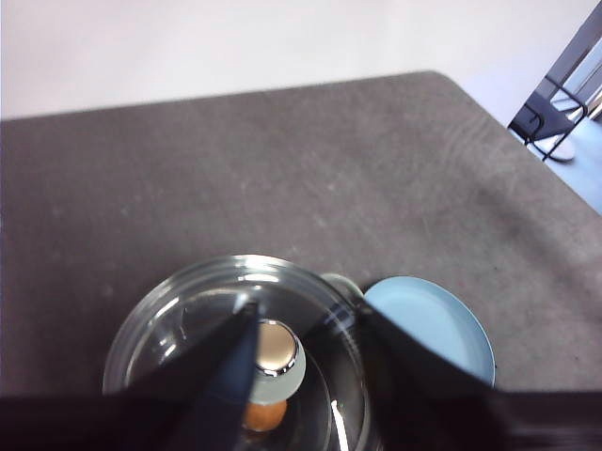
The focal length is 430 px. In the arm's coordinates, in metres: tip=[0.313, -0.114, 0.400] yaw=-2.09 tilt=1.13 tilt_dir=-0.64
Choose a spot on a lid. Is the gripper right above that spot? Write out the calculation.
Lid: pixel (326, 417)
Spot straight below the gripper: below the image
Error right in the image ≈ 0.092 m
Error up in the image ≈ 0.080 m
Image right, in the arm's axes = (cos(yaw), sin(yaw)) = (cos(-2.09), sin(-2.09)) = (-0.496, -0.868)
Image up, in the arm's axes = (-sin(yaw), cos(yaw)) = (0.868, -0.496)
Move = error right × image right + error up × image up = 0.092 × (-0.496, -0.868) + 0.080 × (0.868, -0.496) = (0.024, -0.120) m
Target = tip + move = (0.313, -0.114) + (0.024, -0.120) = (0.337, -0.234) m
Distance to move = √(0.024² + (-0.120)²) = 0.122 m
Lined up (within 0.02 m)? 0.122 ≥ 0.02, so no
